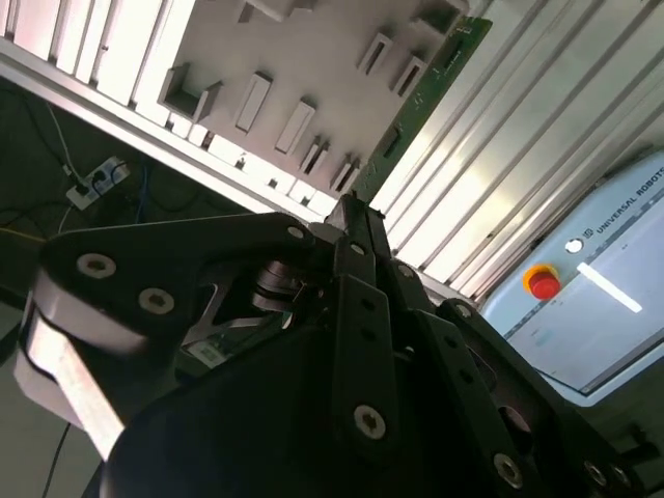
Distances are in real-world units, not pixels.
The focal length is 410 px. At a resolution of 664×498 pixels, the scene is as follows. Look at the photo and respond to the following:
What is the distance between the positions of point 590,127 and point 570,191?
6.8cm

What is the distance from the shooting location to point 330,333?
87 millimetres

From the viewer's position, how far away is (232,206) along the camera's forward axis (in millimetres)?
1365

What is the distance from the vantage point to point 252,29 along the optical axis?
362 mm

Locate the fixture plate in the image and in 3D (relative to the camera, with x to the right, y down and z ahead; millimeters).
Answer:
(310, 53), at (-18, -174, 369)

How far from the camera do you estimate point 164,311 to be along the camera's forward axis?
72 millimetres

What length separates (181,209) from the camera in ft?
4.516

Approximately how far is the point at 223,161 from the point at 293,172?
0.076 m

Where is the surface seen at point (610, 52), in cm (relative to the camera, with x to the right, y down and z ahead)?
(25.1, -17.3, 36.4)

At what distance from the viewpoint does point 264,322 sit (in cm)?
11.4

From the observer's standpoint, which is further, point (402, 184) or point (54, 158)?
point (54, 158)

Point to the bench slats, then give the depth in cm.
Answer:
(519, 134), 40.4 cm

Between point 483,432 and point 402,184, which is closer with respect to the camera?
point 483,432

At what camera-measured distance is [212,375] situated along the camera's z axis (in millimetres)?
69

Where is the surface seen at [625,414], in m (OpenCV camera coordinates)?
(1.361, 0.779, 1.876)

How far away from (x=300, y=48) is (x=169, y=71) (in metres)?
0.115

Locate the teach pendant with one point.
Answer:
[591, 301]

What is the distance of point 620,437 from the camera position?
77.02 inches

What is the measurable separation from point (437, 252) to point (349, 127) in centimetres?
18.0

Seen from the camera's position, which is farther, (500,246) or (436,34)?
(500,246)
